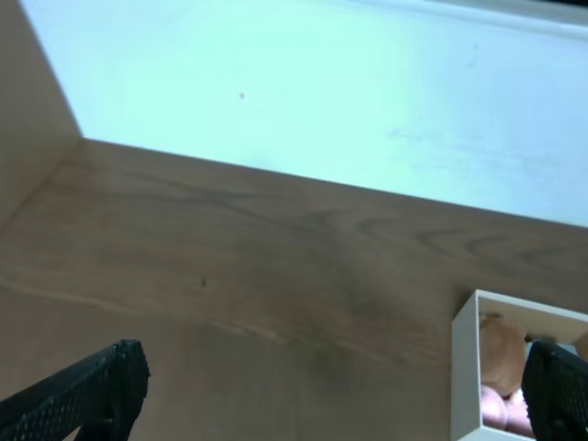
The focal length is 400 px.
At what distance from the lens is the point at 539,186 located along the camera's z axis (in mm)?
706

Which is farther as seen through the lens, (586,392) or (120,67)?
(120,67)

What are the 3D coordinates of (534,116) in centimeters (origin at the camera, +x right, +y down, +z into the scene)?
(38.5, -16.6, 60.2)

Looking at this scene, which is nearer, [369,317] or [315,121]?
[369,317]

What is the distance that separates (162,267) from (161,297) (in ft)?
0.181

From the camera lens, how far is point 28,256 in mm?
681

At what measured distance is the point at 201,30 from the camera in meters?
0.616

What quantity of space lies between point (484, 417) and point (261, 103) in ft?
1.910

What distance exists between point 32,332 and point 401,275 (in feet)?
1.868

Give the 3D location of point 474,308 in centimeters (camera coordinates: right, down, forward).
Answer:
(24.9, 12.1, 52.8)

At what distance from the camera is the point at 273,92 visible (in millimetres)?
676

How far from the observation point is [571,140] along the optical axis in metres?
0.617

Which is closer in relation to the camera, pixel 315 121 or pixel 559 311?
pixel 559 311

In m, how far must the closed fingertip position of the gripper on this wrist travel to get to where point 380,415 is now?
0.508

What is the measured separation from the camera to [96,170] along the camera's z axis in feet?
2.659

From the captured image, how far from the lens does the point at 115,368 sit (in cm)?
9.0

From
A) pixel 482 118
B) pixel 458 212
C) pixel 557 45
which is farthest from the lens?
pixel 458 212

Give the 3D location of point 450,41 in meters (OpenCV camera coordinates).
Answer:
(0.221, -0.254, 0.543)

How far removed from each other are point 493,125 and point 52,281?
0.751m

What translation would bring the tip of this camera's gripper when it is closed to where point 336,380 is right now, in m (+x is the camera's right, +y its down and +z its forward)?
(0.053, 0.194, 0.467)

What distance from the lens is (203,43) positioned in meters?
0.633

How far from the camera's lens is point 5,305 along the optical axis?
2.050 ft

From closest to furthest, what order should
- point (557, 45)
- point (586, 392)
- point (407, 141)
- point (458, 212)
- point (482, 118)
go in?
1. point (586, 392)
2. point (557, 45)
3. point (482, 118)
4. point (407, 141)
5. point (458, 212)

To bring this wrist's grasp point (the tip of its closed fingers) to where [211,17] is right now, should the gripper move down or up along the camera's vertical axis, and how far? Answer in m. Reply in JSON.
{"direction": "up", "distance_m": 0.333}

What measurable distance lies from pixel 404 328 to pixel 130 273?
1.471 ft

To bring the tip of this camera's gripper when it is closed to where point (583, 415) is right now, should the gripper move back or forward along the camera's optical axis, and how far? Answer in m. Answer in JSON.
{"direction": "back", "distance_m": 0.030}

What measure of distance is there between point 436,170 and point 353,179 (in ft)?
0.534
